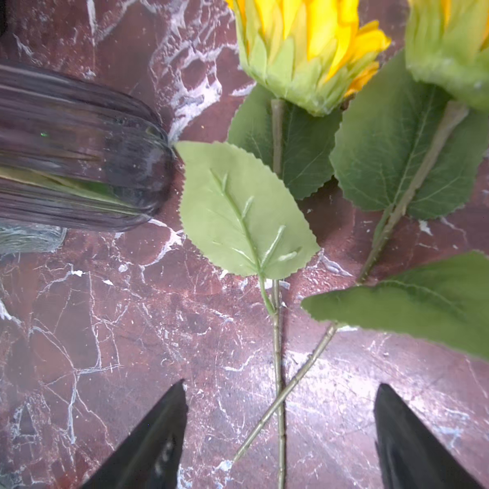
Would the test x > width / 2 evaluate to true for the big leaf at (394,113)? -> yes
From the camera's view, to which side is the gripper displaced from the big leaf at (394,113), left or right? -> left
